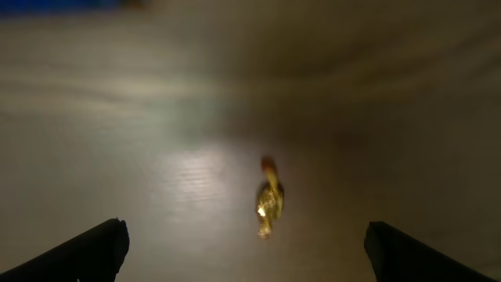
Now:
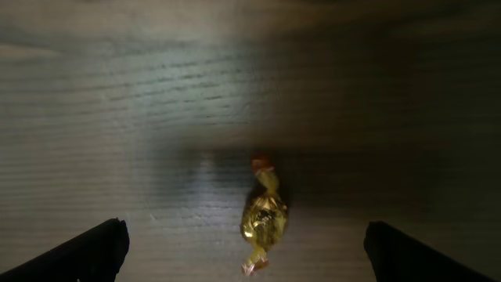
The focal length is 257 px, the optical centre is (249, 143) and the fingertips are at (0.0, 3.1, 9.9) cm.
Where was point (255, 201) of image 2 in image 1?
[263, 190]
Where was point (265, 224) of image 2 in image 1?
[271, 204]
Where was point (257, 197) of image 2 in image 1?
[264, 188]
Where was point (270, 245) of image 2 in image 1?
[274, 219]
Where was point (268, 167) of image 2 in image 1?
[269, 168]
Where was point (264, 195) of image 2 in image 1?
[269, 186]
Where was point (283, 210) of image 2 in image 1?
[281, 195]
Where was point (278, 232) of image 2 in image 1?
[279, 209]
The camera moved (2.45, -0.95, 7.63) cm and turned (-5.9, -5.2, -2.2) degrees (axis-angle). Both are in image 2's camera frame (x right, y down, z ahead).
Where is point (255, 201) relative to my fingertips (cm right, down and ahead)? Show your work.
In image 1: (263, 190)
Lens distortion: small
Without the rotation = (263, 190) rotated by (5.9, 5.2, 2.2) degrees = (285, 164)
Parallax in y = 164 - 201 = -37 px
Pixels from centre = 164 - 143 = 21 px
Depth = (focal length * move down - pixels from centre * move ahead) / parallax = (257 * (-0.95) - 21 * 7.63) / (-37) = (-244.15 - 160.23) / (-37) = -404.38 / (-37) = 10.9 cm
Right of the camera = (x - centre x) * depth / focal length = (255 - 249) * 10.9 / 257 = 0.3 cm
Down from the camera = (y - centre y) * depth / focal length = (201 - 143) * 10.9 / 257 = 2.5 cm
From the fingertips = (right, down, depth) - fingertips = (0.3, 2.5, 10.9) - (0.0, 3.1, 9.9) = (0.3, -0.6, 1.0) cm
Between the fingers? maybe
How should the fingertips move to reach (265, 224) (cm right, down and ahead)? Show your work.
In image 1: (271, 204)
Lens distortion: small
Without the rotation = (271, 204) rotated by (5.9, 5.2, 2.2) degrees = (292, 178)
Parallax in y = 178 - 224 = -46 px
Pixels from centre = 178 - 143 = 35 px
Depth = (focal length * move down - pixels from centre * move ahead) / parallax = (257 * (-0.95) - 35 * 7.63) / (-46) = (-244.15 - 267.05) / (-46) = -511.2 / (-46) = 11.1 cm
Right of the camera = (x - centre x) * depth / focal length = (265 - 249) * 11.1 / 257 = 0.7 cm
Down from the camera = (y - centre y) * depth / focal length = (224 - 143) * 11.1 / 257 = 3.5 cm
From the fingertips = (right, down, depth) - fingertips = (0.7, 3.5, 11.1) - (0.0, 3.1, 9.9) = (0.7, 0.4, 1.2) cm
Between the fingers? maybe
